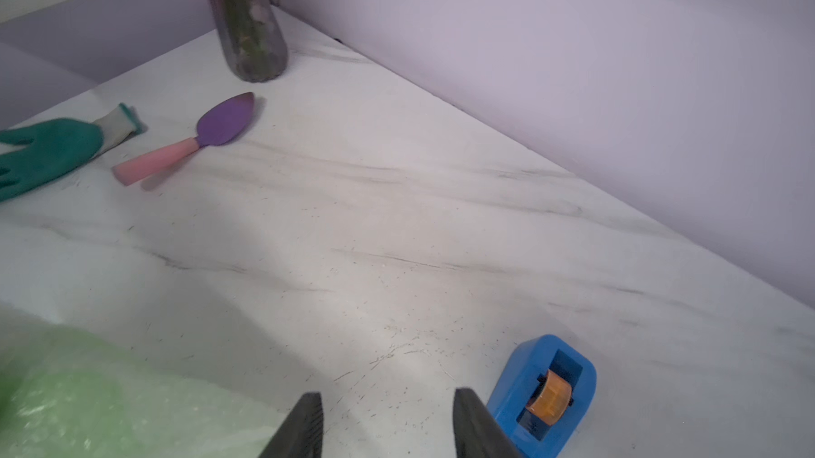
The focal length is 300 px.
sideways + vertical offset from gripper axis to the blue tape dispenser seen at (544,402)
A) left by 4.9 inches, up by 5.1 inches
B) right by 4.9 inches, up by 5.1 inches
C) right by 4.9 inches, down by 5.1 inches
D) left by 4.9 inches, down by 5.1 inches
C
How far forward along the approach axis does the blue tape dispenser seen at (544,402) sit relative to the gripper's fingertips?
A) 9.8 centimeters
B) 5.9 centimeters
A
